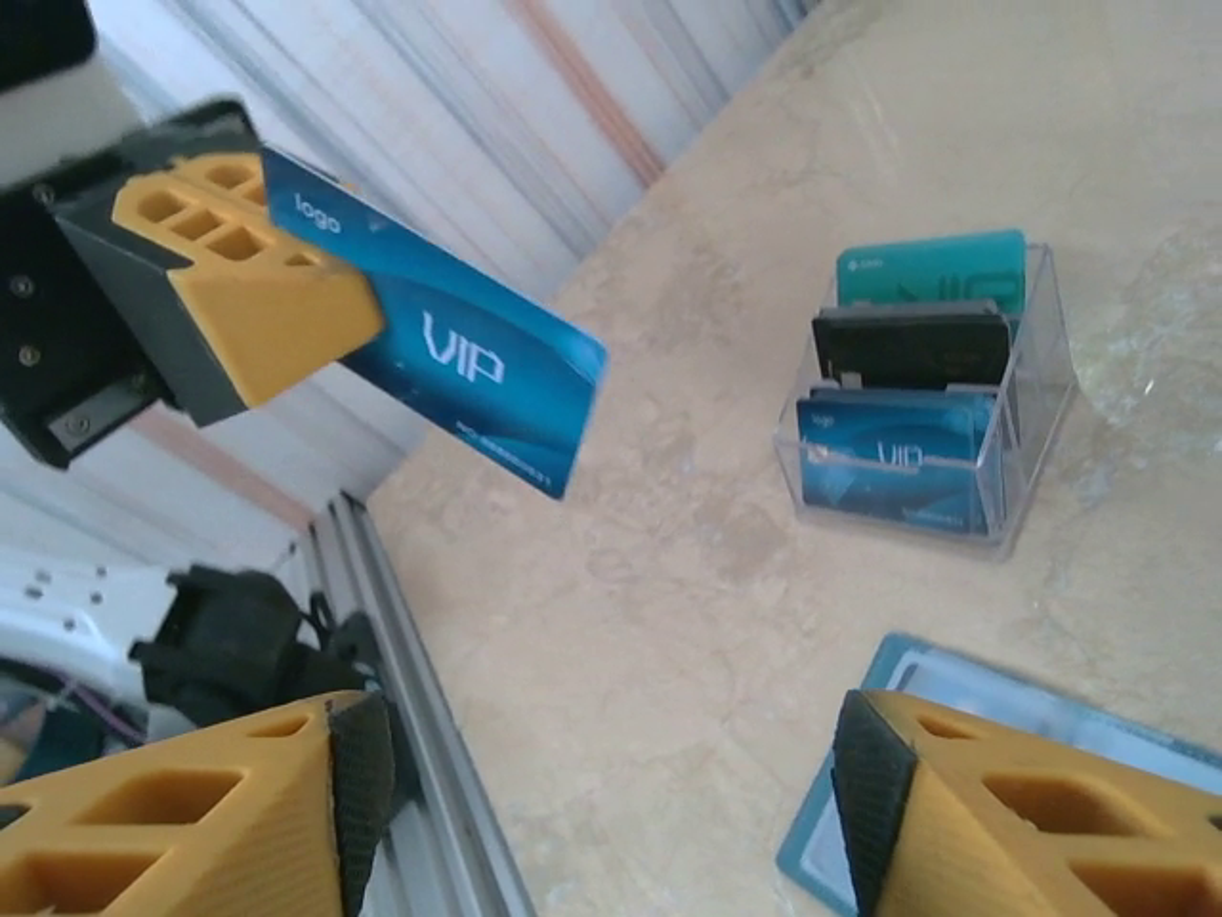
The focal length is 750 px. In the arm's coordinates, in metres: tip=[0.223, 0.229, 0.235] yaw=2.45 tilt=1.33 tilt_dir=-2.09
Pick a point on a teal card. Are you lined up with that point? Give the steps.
Teal card: pixel (930, 270)
Going straight down, the gripper lands: below the picture
Error right in the picture ~ 0.068 m
Error up in the picture ~ 0.259 m
Picture right, in the arm's axes = (cos(yaw), sin(yaw)) = (cos(2.45), sin(2.45)) = (-0.770, 0.638)
Picture up, in the arm's axes = (-sin(yaw), cos(yaw)) = (-0.638, -0.770)
Move = error right * picture right + error up * picture up = 0.068 * (-0.770, 0.638) + 0.259 * (-0.638, -0.770) = (-0.218, -0.156) m
New position = tip + move = (0.223, 0.229) + (-0.218, -0.156) = (0.005, 0.073) m
Distance to move = sqrt((-0.218)**2 + (-0.156)**2) = 0.268 m
Lined up (within 0.02 m)? 0.268 >= 0.02, so no
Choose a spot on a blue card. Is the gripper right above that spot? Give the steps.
Blue card: pixel (459, 373)
Going straight down, the gripper lands: below the picture
Error right in the picture ~ -0.035 m
Error up in the picture ~ 0.088 m
Picture right, in the arm's axes = (cos(yaw), sin(yaw)) = (cos(2.45), sin(2.45)) = (-0.770, 0.638)
Picture up, in the arm's axes = (-sin(yaw), cos(yaw)) = (-0.638, -0.770)
Move = error right * picture right + error up * picture up = -0.035 * (-0.770, 0.638) + 0.088 * (-0.638, -0.770) = (-0.029, -0.090) m
New position = tip + move = (0.223, 0.229) + (-0.029, -0.090) = (0.194, 0.139) m
Distance to move = sqrt((-0.029)**2 + (-0.090)**2) = 0.095 m
Lined up (within 0.02 m)? 0.095 >= 0.02, so no
